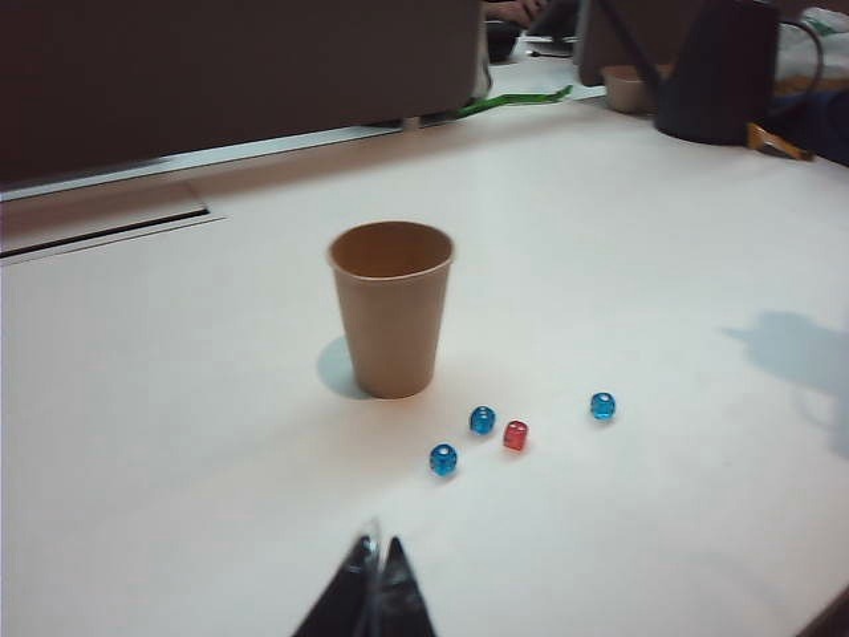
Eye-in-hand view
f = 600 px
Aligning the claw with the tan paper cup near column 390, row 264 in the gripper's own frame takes 2 cm to the left and 8 cm down.
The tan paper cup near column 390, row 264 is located 31 cm from the end effector's fingertips.
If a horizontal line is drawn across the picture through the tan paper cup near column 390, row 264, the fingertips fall below it.
